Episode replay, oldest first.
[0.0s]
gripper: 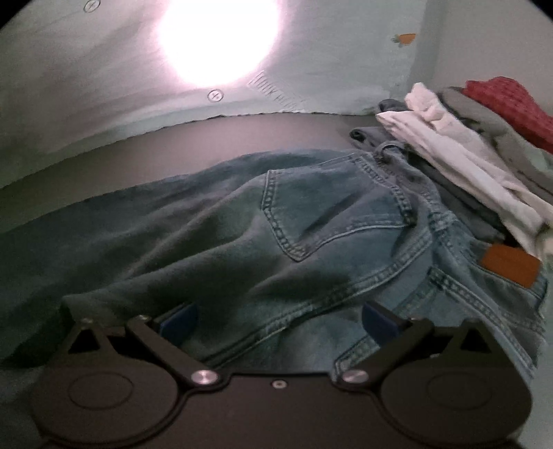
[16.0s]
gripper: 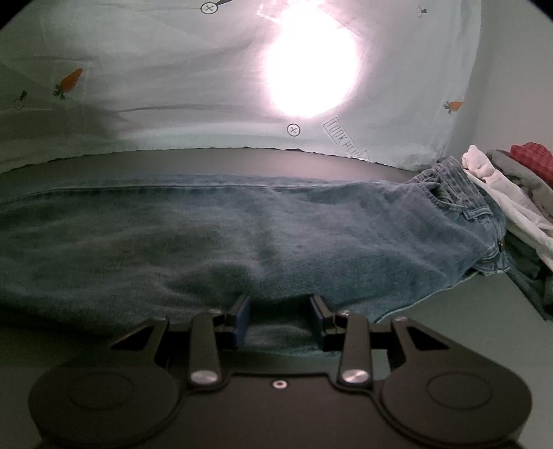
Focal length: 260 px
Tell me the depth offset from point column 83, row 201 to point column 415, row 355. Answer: Around -15.6 centimeters, I think.
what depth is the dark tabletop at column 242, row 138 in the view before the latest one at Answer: Somewhere near 38.0 centimeters.
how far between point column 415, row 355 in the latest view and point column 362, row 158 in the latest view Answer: It's about 55.0 centimeters.
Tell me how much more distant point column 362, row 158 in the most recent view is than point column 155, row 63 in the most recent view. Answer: It's 22.1 centimeters farther away.
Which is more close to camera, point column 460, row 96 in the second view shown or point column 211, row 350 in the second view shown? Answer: Looks like point column 211, row 350 in the second view shown.
